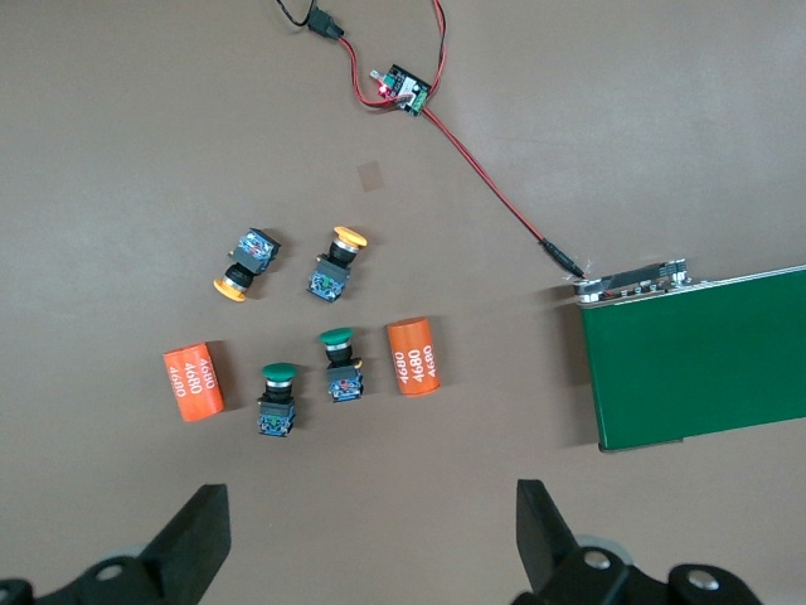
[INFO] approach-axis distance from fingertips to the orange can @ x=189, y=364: 371 millimetres
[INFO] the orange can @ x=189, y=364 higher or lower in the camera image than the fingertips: higher
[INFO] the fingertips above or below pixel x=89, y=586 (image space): above
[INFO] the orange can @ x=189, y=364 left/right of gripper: left
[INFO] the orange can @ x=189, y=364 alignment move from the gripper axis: 231 millimetres left, 33 millimetres down
